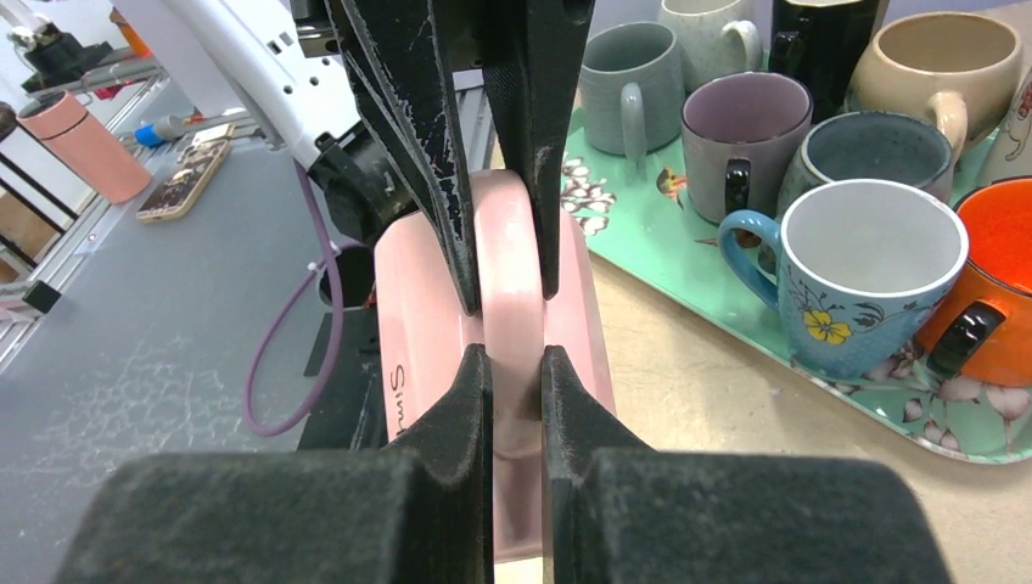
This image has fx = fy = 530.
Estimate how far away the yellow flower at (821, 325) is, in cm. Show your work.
Physical span: about 2.5 cm
Opposite edges: (803, 314), (845, 340)
Span in pixels = sqrt((845 - 803)^2 + (340 - 314)^2) = 49 px
Depth = focal length * physical span / span in pixels = 530 * 2.5 / 49 = 27.0 cm
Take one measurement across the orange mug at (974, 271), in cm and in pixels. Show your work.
Physical span: about 10.5 cm
Opposite edges: (974, 190), (974, 377)
Span in pixels = 377 - 190 = 187 px
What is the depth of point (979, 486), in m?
0.278
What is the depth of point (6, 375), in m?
0.541
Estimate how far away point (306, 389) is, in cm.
42.9
